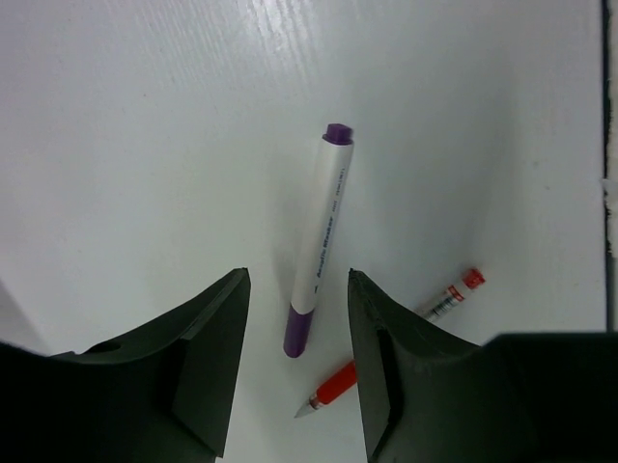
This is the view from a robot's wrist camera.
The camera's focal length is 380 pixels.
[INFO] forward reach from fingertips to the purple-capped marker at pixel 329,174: 44 mm
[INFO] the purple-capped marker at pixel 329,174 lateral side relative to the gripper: Right
